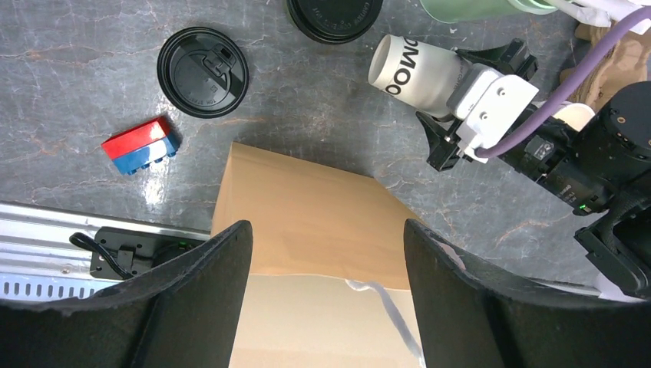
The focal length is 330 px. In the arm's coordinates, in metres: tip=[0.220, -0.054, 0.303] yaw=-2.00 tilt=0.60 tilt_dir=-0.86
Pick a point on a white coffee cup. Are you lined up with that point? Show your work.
White coffee cup: at (417, 70)
Going straight down, the gripper lands at: (262, 123)
Gap right in the picture: about 0.168 m
Gap up in the picture: about 0.064 m
Picture right, in the arm's axes = (cos(yaw), sin(yaw)) = (cos(-2.00), sin(-2.00)) = (-0.416, -0.909)
Picture up, in the arm's axes = (-sin(yaw), cos(yaw)) = (0.909, -0.416)
Move = gap right * picture right + gap up * picture up = 0.168 * (-0.416, -0.909) + 0.064 * (0.909, -0.416) = (-0.012, -0.179) m
Target = tip + move = (0.220, -0.054) + (-0.012, -0.179) = (0.208, -0.233) m
Distance to move = sqrt((-0.012)^2 + (-0.179)^2) = 0.179 m
Lined up (within 0.02 m)? 0.179 >= 0.02, so no
